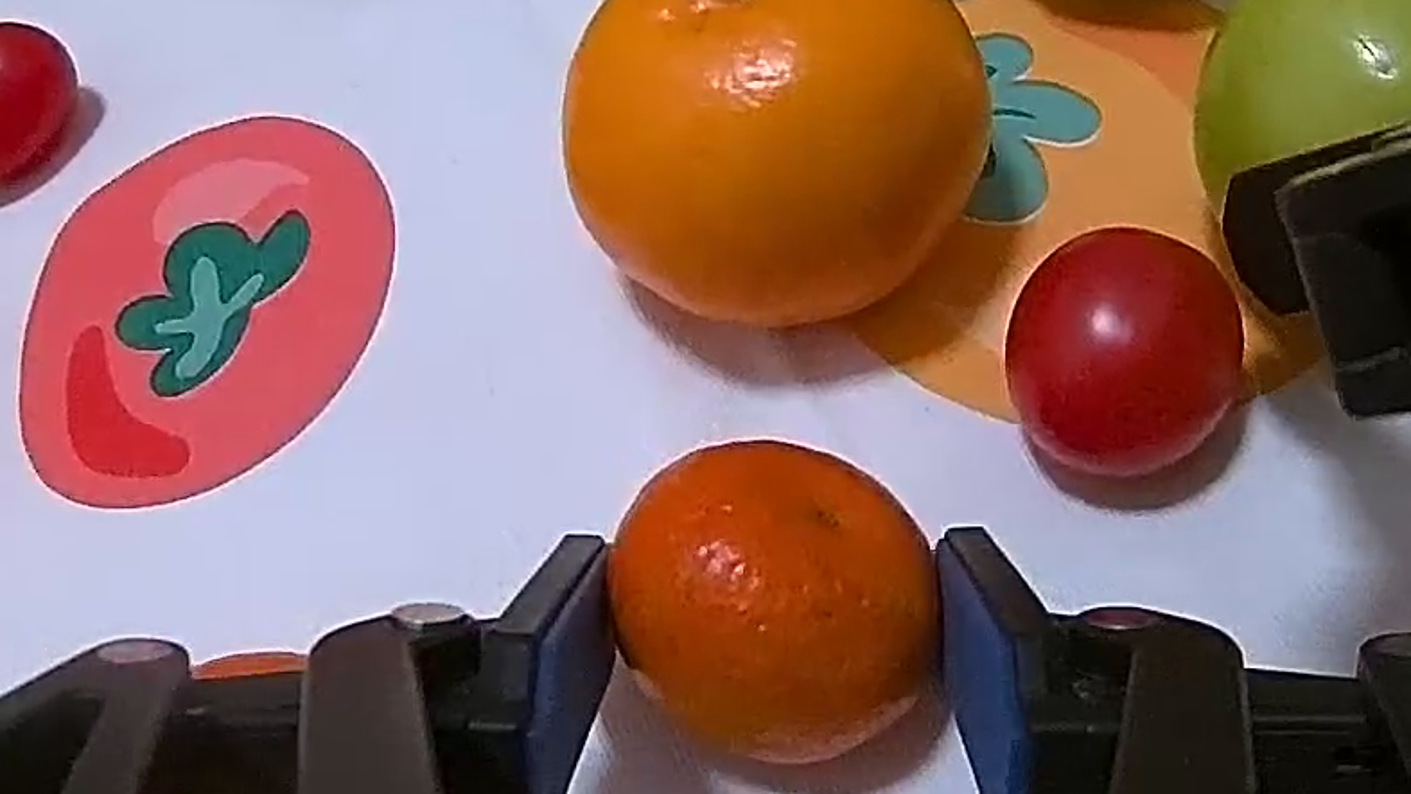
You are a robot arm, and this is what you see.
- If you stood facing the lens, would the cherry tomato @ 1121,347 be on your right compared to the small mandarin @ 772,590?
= no
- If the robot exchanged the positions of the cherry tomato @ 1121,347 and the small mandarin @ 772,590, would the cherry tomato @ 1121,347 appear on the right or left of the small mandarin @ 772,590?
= left
